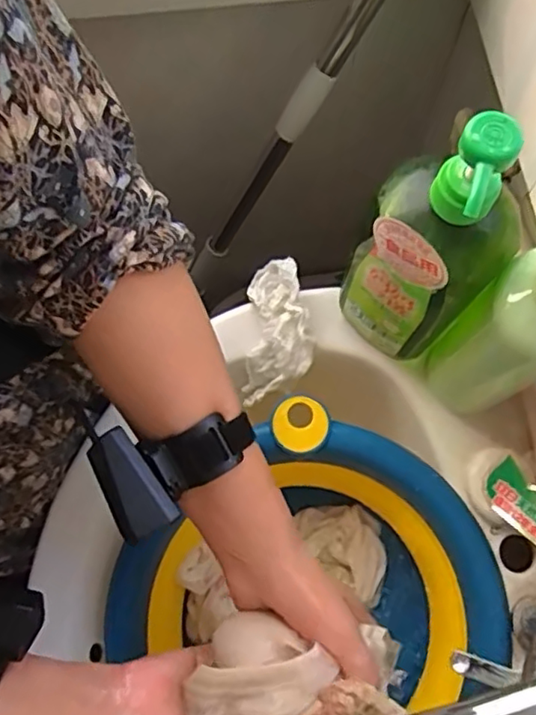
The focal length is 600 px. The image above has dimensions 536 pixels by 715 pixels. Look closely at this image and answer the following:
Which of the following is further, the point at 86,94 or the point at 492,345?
the point at 492,345

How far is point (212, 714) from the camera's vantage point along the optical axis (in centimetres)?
36.6

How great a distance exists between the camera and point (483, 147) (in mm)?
289

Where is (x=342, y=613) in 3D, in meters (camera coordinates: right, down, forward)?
(0.048, 0.163, 0.389)

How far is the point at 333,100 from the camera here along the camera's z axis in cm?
68.5

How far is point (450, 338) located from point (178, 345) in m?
0.227

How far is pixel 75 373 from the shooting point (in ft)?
1.576

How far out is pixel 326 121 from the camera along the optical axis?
2.336 ft

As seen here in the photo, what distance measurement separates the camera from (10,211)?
28.9 centimetres

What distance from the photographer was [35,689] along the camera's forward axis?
0.356 m

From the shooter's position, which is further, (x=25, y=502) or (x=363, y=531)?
(x=363, y=531)

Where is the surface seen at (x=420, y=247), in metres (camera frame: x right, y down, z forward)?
(0.089, -0.064, 0.347)

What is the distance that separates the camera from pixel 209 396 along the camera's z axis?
1.242ft

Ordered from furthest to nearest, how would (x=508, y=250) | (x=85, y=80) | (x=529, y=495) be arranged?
(x=529, y=495) > (x=508, y=250) > (x=85, y=80)

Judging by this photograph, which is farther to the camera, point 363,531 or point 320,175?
point 320,175

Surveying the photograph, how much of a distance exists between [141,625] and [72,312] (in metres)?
0.314

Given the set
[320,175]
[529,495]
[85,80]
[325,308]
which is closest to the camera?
[85,80]

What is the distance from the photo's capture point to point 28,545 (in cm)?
54.1

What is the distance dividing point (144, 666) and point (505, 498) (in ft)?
1.000

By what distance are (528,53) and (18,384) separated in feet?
1.460

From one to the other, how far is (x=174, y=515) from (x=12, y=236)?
18.6 cm

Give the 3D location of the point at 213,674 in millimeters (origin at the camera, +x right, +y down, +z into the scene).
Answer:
(-33, 191, 370)

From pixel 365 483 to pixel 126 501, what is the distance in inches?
10.27
